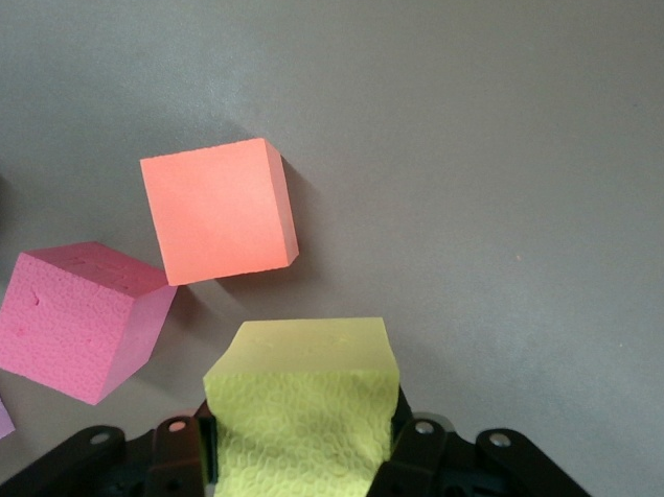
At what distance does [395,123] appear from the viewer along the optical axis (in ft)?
0.81

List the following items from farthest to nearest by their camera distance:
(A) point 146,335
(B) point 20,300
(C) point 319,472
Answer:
(A) point 146,335 → (B) point 20,300 → (C) point 319,472

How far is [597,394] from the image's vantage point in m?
0.26

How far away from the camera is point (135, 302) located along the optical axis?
198 millimetres

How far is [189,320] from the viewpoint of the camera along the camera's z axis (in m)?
0.26

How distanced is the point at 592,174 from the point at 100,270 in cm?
29.1

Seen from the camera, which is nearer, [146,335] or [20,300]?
[20,300]

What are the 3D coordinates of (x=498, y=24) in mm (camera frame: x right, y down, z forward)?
(99, -134, 240)

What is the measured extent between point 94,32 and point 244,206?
157mm

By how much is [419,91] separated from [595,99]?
10.7cm

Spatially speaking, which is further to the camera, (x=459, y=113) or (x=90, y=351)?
(x=459, y=113)

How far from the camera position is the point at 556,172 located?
0.25 meters

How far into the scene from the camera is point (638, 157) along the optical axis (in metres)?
0.24

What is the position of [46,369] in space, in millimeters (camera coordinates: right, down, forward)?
(-141, 60, 199)

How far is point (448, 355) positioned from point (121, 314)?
19.0cm

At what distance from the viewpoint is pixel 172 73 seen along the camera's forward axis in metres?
0.24

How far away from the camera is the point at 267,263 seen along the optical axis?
19.4cm
